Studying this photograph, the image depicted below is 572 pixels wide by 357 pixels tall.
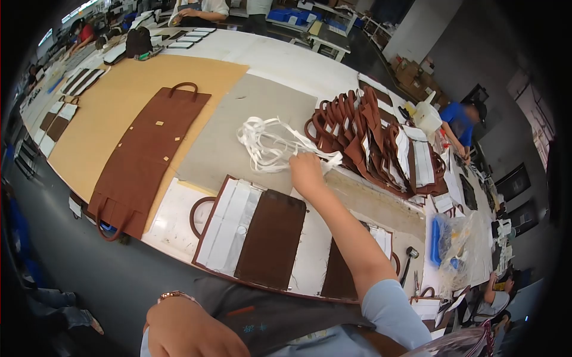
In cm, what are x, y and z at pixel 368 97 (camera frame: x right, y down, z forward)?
(27.7, -27.1, 49.1)

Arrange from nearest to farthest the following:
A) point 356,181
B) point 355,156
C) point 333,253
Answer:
1. point 333,253
2. point 355,156
3. point 356,181

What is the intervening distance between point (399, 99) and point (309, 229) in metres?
1.170

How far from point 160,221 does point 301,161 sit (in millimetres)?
376

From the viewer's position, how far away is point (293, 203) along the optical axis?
18.39 inches

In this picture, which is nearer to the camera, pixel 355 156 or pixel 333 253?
pixel 333 253

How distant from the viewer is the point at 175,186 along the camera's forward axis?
0.411m

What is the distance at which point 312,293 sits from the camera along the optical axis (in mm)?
376

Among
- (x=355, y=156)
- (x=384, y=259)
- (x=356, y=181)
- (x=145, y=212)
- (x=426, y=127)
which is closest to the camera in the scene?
(x=384, y=259)

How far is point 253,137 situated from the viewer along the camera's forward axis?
0.468m

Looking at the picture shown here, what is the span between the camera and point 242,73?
0.672 meters

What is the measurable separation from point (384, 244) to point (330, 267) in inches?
7.97

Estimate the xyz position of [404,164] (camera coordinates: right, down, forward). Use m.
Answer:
(0.414, -0.062, 0.516)

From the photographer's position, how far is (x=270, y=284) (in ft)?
1.184

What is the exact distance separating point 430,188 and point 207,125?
815 millimetres

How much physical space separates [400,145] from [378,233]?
325 mm

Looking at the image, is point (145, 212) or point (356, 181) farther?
point (356, 181)

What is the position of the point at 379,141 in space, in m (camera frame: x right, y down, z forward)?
(0.311, -0.132, 0.509)

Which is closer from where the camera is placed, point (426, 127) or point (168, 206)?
point (168, 206)

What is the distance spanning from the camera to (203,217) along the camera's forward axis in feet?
1.312

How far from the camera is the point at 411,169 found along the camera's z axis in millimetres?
548

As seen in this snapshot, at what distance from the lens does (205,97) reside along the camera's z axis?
0.566 meters

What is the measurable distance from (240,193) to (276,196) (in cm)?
9.1
